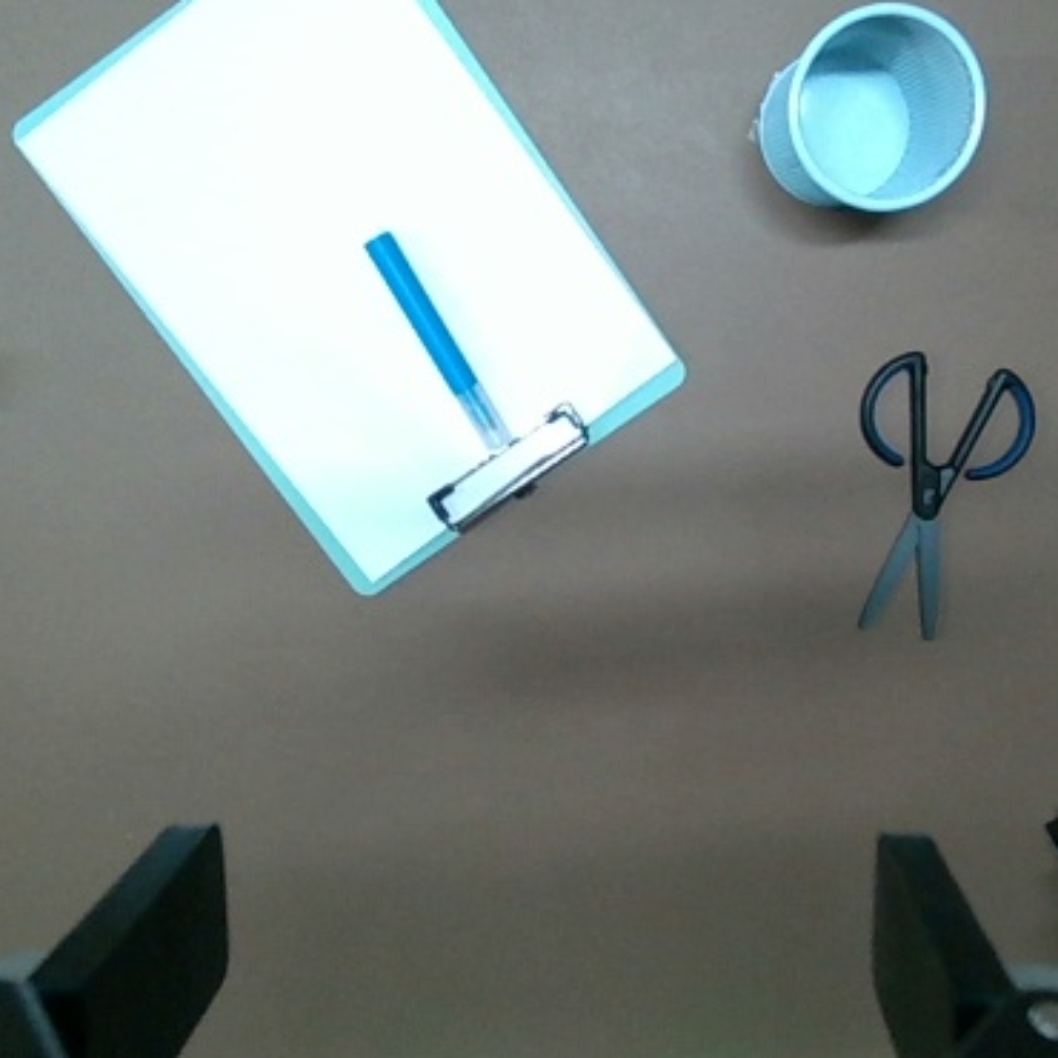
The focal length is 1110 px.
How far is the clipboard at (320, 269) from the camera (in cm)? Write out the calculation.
Actual size ≈ 22.2 cm
Opposite edges: (187, 365), (522, 126)
Size in the image = √((522 − 187)² + (365 − 126)²) = 412 px
Distance from the camera = focal length × actual size / size in the image = 1110 × 22.2 / 412 = 59.8 cm
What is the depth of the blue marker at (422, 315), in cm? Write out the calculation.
Actual size ≈ 12.8 cm
Opposite edges: (377, 239), (502, 448)
Size in the image = √((502 − 377)² + (448 − 239)²) = 244 px
Distance from the camera = focal length × actual size / size in the image = 1110 × 12.8 / 244 = 58.2 cm
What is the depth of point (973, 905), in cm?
66.9
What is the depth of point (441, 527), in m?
0.616
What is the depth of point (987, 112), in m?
0.590
